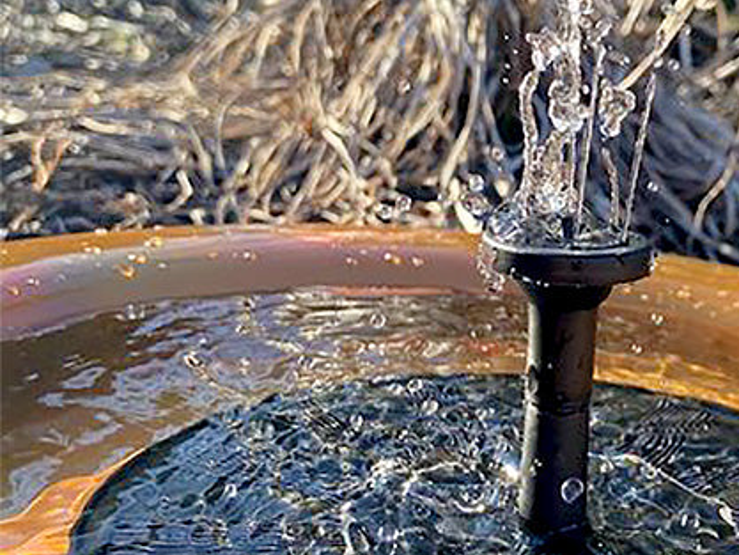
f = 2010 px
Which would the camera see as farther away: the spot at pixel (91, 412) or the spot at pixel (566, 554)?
The spot at pixel (91, 412)
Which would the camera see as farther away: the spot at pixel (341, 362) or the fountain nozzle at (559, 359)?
The spot at pixel (341, 362)
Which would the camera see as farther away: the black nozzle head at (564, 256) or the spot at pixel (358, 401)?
The spot at pixel (358, 401)
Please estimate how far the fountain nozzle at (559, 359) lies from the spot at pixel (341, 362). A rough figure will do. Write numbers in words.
One hundred twenty-one millimetres
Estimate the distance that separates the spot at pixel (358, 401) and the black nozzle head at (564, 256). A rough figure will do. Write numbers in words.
Ninety-three millimetres
